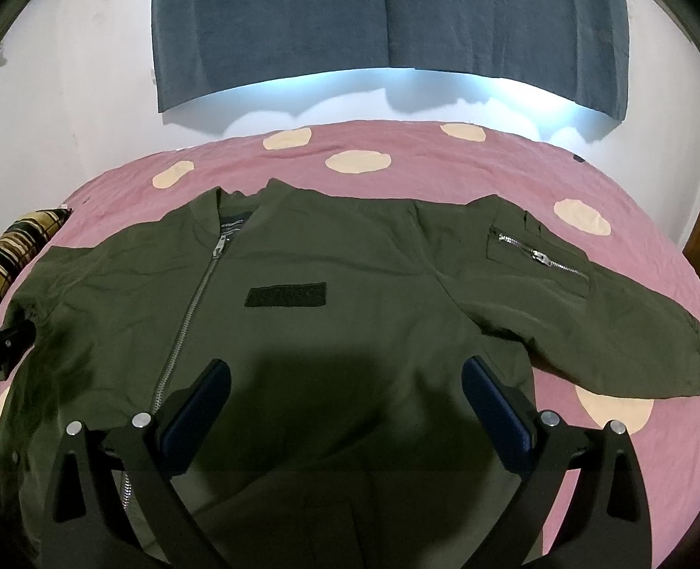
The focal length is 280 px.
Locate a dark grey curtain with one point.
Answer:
(393,34)

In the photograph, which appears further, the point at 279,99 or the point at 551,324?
the point at 279,99

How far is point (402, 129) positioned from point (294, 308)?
1.499 feet

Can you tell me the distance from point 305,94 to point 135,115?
627mm

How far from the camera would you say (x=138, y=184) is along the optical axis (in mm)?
473

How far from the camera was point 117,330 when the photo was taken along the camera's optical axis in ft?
0.650

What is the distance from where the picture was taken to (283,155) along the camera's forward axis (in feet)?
1.501

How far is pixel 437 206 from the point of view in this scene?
0.273 metres

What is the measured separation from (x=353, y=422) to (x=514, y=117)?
90.6 cm

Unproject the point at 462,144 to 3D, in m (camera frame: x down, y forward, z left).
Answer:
(-0.260, 0.450, -0.209)

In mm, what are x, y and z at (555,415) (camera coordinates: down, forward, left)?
(39, 61, -62)

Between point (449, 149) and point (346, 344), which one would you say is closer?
point (346, 344)

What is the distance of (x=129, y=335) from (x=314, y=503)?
0.695 ft

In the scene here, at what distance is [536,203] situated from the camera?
0.322 meters

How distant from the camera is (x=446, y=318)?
0.603 feet

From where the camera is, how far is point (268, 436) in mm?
144

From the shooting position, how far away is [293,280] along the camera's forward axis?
23.3 cm

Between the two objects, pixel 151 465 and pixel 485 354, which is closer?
pixel 151 465
